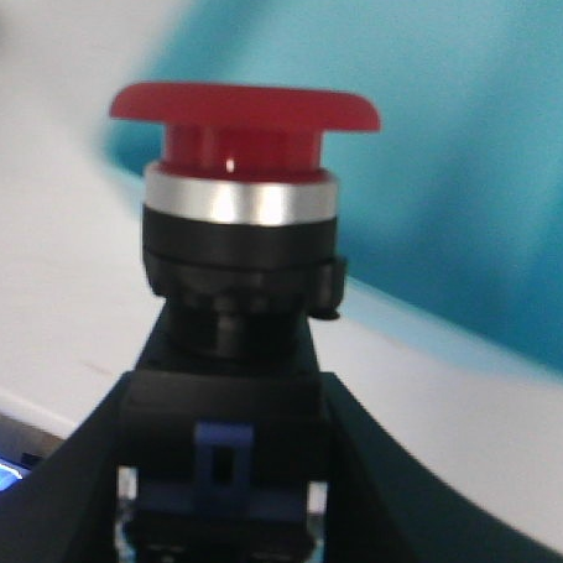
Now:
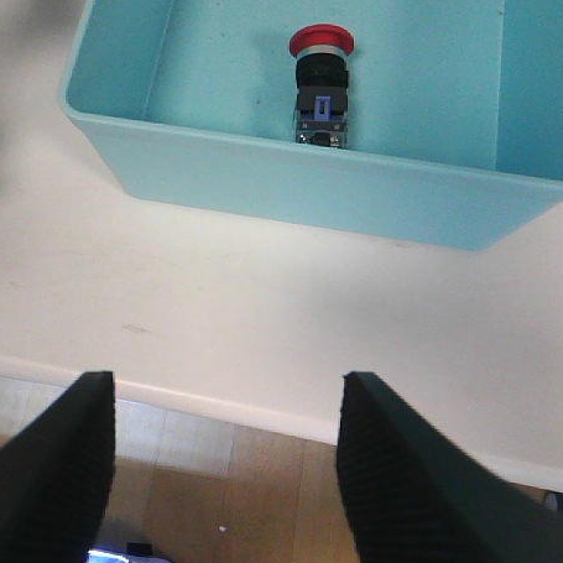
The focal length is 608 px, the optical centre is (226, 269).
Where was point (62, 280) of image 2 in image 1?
[32, 291]
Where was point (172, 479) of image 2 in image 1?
hidden
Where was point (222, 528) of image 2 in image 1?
hidden
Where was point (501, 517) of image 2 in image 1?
on the gripper
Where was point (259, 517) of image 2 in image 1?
hidden
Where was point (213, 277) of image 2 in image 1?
hidden
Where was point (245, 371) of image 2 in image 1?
hidden
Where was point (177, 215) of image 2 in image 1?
hidden
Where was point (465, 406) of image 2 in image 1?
hidden
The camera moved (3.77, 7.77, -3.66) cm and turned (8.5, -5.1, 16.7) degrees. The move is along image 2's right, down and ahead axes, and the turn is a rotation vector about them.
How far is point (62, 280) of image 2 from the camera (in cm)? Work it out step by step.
In image 1: (32, 291)
Lens distortion: small
Without the rotation = (32, 291) rotated by (-8.5, 5.1, -16.7) degrees = (113, 427)
Shift in y = 427 - 280 = 147 px
Pixels from centre = 427 - 269 = 158 px
Depth = (focal length · move down - pixels from centre · move ahead) / shift = (608 · 7.77 - 158 · (-3.66)) / 147 = (4724.16 - (-578.28)) / 147 = 5302.44 / 147 = 36.1 cm
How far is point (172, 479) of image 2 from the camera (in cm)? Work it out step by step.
In image 1: hidden, so can't triangulate
Depth ≈ 99.1 cm
